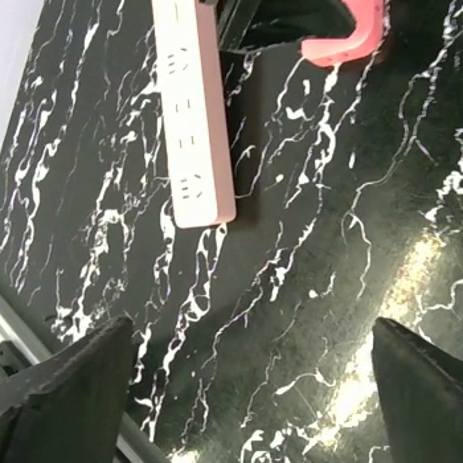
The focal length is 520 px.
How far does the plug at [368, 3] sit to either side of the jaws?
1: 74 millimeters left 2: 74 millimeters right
2
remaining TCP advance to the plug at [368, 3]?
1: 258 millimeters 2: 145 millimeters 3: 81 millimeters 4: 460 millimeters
1
